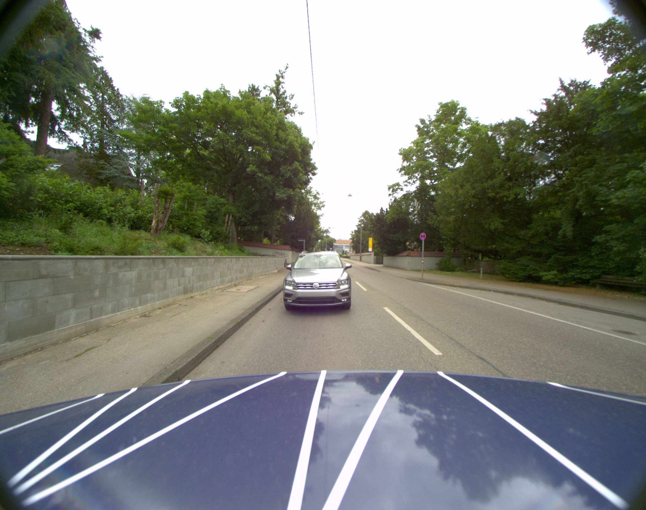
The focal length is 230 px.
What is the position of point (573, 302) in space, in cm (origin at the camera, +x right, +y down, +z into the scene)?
(907, 164, 826)

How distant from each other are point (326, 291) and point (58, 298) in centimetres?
456

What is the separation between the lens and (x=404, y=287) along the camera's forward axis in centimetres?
1131

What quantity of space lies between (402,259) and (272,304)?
20048 mm

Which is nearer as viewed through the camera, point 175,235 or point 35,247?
point 35,247

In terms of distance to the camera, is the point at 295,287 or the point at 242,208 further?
the point at 242,208

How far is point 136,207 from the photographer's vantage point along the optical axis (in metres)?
9.26

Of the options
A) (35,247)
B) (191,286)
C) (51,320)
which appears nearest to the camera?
(51,320)

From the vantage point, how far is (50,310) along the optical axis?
3.23 m

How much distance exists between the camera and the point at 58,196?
627 cm

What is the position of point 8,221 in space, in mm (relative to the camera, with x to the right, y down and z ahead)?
(-7514, -850, 5390)

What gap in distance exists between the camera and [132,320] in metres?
4.60

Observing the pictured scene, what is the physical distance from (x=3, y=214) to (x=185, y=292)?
3.98m

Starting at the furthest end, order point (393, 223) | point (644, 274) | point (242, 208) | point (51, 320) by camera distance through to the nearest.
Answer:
point (393, 223), point (242, 208), point (644, 274), point (51, 320)

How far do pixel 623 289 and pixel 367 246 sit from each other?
4112cm

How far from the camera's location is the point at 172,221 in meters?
10.8

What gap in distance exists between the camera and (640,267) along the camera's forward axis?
324 inches

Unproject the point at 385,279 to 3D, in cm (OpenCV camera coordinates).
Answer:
(408, 147, 1510)

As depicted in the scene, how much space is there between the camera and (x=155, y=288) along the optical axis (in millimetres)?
5243

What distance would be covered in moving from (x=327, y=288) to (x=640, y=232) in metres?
14.8

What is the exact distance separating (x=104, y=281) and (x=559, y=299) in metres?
14.1

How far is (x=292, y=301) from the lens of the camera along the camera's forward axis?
560 cm

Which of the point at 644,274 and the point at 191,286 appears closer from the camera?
the point at 191,286
